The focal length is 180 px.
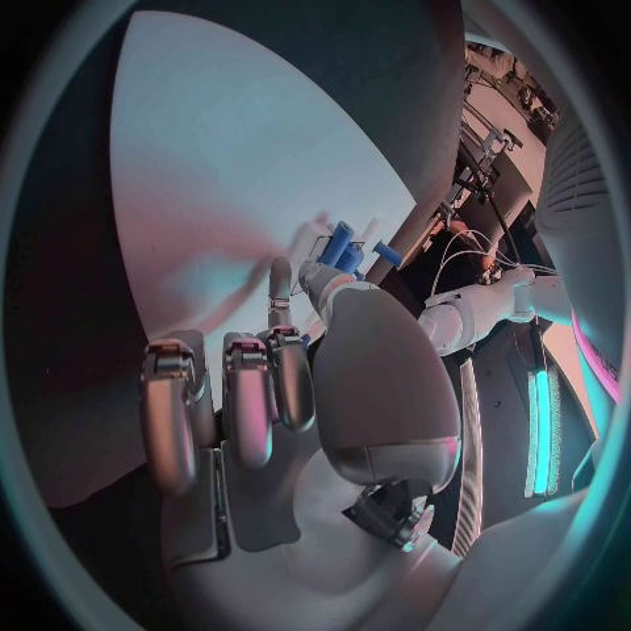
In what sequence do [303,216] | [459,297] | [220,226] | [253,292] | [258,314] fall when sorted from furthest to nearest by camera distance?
[459,297], [258,314], [253,292], [303,216], [220,226]

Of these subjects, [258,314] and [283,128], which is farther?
[258,314]

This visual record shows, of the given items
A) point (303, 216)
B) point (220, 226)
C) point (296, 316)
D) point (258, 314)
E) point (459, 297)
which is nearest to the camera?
point (220, 226)

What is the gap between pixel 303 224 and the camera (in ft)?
0.39

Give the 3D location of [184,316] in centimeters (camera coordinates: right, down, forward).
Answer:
(-8.0, 0.1, 9.5)

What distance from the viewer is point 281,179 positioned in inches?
3.23

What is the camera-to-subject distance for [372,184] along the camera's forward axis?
0.460 ft

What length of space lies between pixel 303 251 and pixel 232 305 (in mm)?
63

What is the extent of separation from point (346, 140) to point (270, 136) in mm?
53

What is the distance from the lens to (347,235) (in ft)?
0.42

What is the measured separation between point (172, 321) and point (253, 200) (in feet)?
0.25

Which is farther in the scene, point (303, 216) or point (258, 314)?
point (258, 314)

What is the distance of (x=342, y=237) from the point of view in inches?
5.10

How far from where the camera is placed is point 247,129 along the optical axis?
5.3cm

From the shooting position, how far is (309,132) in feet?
0.23

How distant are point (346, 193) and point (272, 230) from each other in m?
0.07

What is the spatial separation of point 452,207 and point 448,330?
3.804 ft

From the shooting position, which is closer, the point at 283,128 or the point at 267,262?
the point at 283,128

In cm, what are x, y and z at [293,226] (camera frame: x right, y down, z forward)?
(-1.2, -4.8, 11.5)

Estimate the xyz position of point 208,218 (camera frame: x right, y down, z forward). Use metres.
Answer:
(-0.047, -0.035, 0.068)

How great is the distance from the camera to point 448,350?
29.6 cm

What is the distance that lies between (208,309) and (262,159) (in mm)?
84

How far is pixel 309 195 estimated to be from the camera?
103 mm
